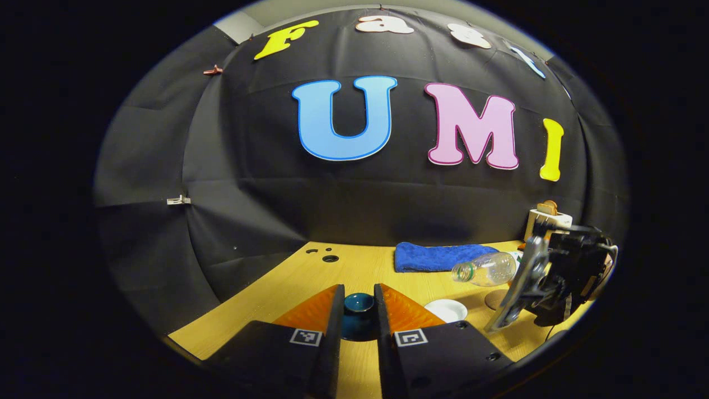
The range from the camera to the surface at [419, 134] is 46.5 cm.
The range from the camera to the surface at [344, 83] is 44.6 cm.
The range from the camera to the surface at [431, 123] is 44.7 cm.
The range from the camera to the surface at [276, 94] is 48.1 cm.
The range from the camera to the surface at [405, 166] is 50.3 cm.
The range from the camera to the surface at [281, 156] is 55.1 cm.
